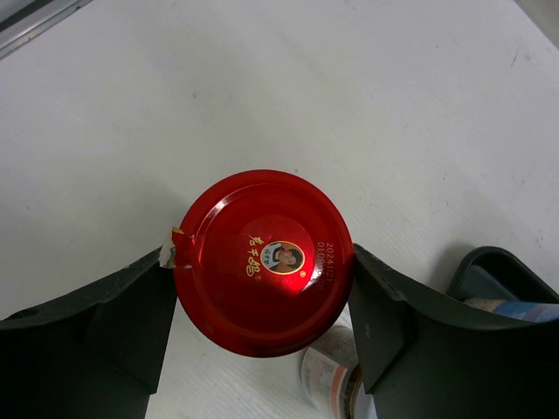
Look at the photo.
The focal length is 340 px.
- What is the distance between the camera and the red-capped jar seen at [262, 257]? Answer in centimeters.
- Depth: 11.8 centimeters.
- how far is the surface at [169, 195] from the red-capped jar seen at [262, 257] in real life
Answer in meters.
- My estimate is 0.148 meters.
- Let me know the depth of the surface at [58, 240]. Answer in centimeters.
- Somewhere near 22.2 centimeters.
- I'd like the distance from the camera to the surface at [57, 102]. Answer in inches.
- Estimated at 9.3 inches.
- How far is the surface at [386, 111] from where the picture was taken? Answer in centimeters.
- Depth: 30.7 centimeters.
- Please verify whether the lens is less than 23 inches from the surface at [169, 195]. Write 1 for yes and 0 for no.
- 1
